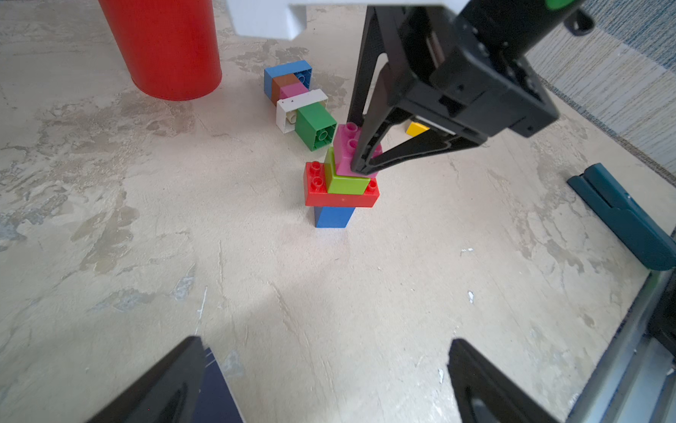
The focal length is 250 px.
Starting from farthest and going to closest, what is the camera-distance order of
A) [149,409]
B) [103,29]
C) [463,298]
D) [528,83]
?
[103,29] → [463,298] → [528,83] → [149,409]

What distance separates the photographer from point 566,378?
0.239 m

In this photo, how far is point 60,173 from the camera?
8.89 inches

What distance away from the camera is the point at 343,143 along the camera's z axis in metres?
0.186

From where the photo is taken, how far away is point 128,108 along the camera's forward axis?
10.92 inches

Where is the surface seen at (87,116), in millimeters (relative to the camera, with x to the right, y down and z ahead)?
(-266, -94, 261)

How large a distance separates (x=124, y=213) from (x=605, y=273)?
1.712 ft

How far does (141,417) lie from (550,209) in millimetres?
445

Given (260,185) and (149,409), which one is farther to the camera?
(260,185)

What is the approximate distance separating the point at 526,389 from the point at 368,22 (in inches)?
11.55

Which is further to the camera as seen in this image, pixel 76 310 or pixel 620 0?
pixel 620 0

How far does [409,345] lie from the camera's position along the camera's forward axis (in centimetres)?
22.0

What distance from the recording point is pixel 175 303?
0.196 m

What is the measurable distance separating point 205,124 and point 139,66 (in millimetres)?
87

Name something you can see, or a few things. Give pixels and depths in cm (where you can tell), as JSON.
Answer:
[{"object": "lone yellow brick", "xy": [416, 129]}, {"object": "worktop", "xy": [134, 241], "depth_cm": 21.1}, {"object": "red oblong brick", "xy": [341, 200], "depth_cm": 21.4}]

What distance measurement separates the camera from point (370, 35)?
14.6cm

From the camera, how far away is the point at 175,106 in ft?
0.959

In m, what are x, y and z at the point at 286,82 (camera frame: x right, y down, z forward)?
(-0.065, -0.149, 0.310)
